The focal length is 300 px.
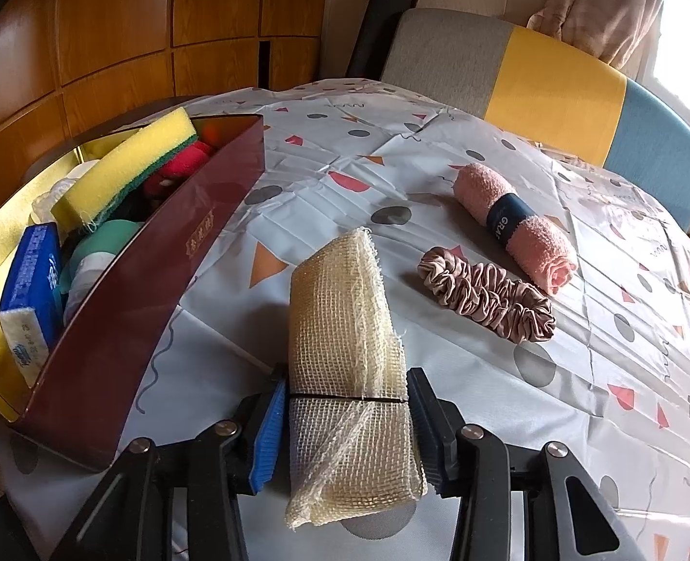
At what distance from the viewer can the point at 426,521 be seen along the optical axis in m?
0.08

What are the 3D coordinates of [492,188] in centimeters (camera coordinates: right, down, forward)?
(11.2, -7.1, 20.0)

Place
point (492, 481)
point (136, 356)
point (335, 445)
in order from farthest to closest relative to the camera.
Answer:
point (136, 356), point (335, 445), point (492, 481)

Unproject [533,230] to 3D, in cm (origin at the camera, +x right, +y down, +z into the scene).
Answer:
(12.8, -3.6, 17.2)

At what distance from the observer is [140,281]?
0.344 feet

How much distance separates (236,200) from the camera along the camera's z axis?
0.663 feet

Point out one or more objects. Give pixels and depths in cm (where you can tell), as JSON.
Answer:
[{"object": "patterned tablecloth", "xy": [447, 150], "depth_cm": 35.9}, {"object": "pink rolled towel", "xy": [515, 218], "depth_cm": 18.5}, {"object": "beige mesh cloth roll", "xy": [345, 306]}, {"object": "maroon box", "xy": [156, 267], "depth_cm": 11.7}, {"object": "mauve scrunchie", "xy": [486, 293], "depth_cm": 14.7}]

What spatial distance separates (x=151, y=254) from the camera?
11.1 centimetres

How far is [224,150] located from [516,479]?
0.21m

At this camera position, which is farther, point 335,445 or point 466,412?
point 466,412

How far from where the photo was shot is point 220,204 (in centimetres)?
17.6

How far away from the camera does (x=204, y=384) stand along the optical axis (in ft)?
0.37

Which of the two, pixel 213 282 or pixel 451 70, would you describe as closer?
pixel 213 282

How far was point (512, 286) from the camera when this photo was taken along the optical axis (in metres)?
0.16

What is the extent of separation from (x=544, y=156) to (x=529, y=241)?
444 mm

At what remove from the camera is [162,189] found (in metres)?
0.19

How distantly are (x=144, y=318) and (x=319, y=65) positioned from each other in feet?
4.93

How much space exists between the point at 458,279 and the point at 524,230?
0.08 metres
